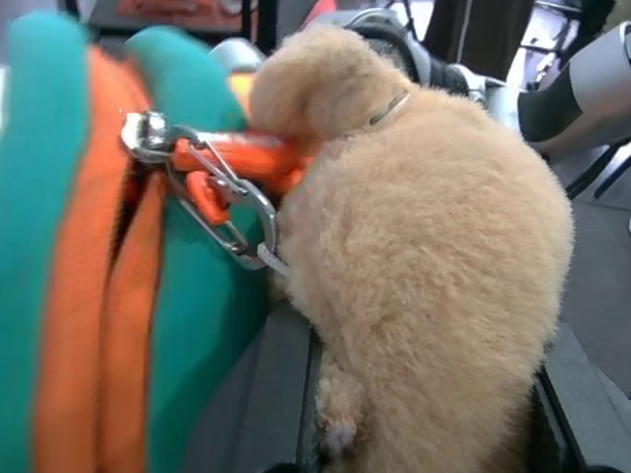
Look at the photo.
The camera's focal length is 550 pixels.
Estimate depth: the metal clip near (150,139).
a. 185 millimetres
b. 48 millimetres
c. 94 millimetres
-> c.
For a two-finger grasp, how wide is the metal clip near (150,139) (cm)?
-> 1.0 centimetres
